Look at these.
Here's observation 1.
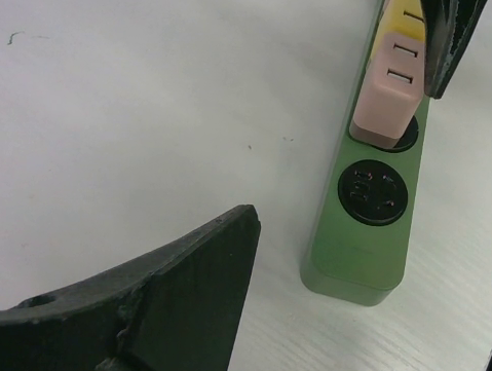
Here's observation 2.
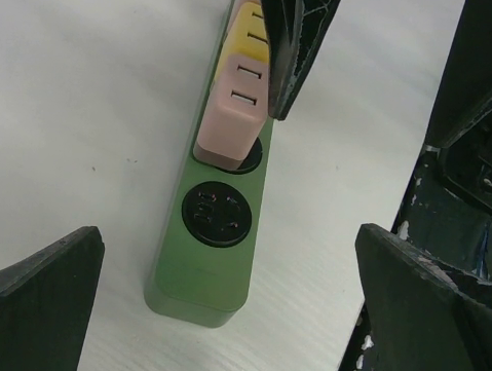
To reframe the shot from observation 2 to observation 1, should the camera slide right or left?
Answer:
Left.
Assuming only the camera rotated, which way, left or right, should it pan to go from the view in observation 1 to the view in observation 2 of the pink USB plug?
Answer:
Right.
